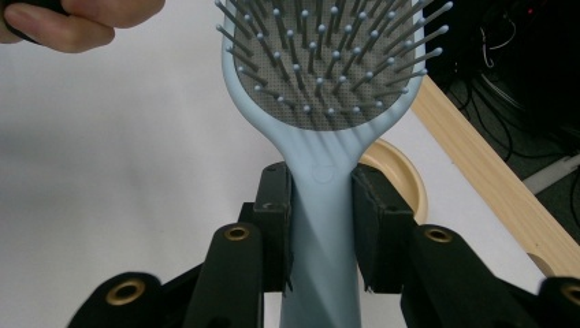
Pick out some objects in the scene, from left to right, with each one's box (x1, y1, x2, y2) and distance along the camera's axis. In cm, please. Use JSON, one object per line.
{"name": "beige bowl", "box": [360, 139, 428, 224], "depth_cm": 23.8}
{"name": "black cable", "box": [438, 74, 457, 94], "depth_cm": 147.7}

